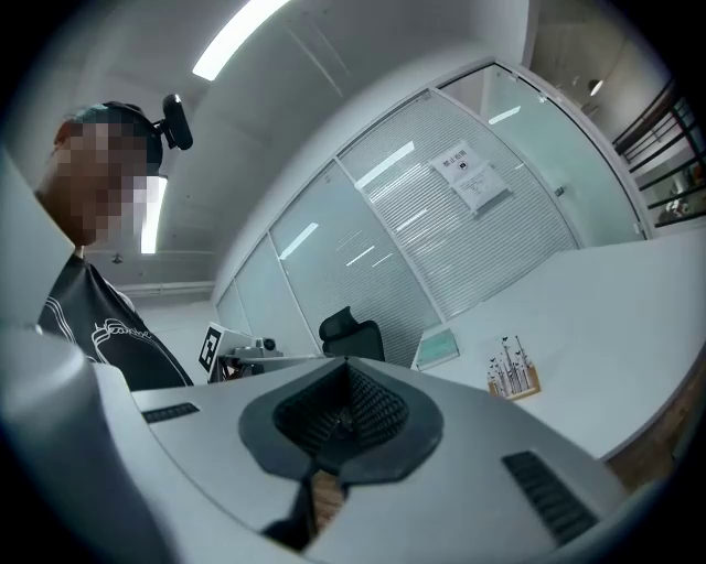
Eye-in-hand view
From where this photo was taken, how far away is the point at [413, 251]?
Around 106.6 cm.

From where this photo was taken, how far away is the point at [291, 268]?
Around 158.6 cm.

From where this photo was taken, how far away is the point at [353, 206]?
Around 126.9 cm.

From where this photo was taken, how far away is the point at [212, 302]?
Around 264.8 cm.

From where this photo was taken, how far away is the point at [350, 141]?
Around 123.2 cm.

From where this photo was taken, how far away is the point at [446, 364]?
Around 51.2 cm.

